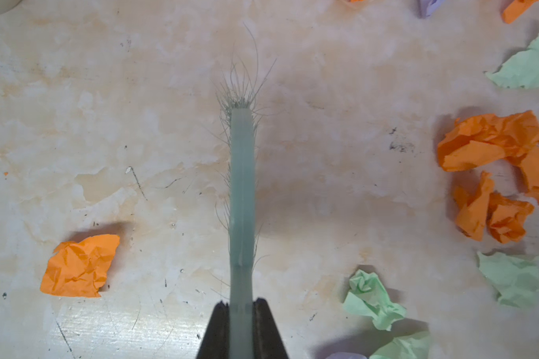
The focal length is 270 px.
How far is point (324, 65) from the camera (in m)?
0.277
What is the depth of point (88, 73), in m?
0.264
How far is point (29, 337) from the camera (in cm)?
22.8
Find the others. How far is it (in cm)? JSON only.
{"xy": [504, 152], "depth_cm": 24.0}
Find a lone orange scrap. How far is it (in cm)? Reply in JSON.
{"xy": [80, 266], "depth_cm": 22.5}
